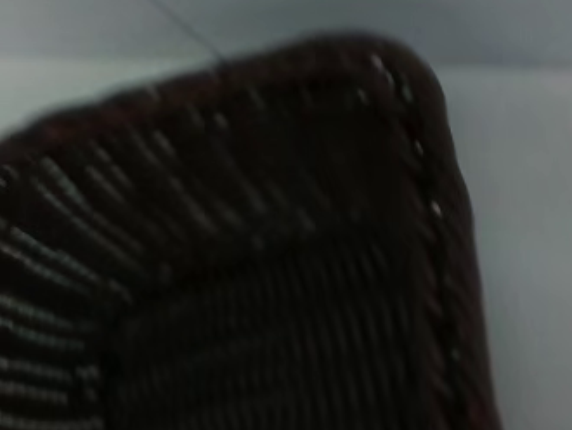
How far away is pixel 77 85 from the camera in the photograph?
20.12 inches

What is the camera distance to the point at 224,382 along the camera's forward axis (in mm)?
416

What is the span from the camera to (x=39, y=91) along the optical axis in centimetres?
52.1

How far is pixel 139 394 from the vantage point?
0.434 meters

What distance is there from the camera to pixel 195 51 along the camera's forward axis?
47.2 centimetres

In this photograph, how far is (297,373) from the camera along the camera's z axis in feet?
1.321

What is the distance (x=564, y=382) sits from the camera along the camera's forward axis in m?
0.380

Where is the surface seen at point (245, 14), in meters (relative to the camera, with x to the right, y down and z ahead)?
(-0.017, -0.081, 0.427)

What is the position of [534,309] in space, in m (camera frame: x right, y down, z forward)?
(0.091, 0.035, 0.394)

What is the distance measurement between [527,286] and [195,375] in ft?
0.442

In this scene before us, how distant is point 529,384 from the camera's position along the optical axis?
1.262ft

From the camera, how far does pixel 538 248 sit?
0.401m

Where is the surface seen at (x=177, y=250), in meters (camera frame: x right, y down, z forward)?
(-0.046, 0.015, 0.441)

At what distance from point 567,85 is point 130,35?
0.622 feet
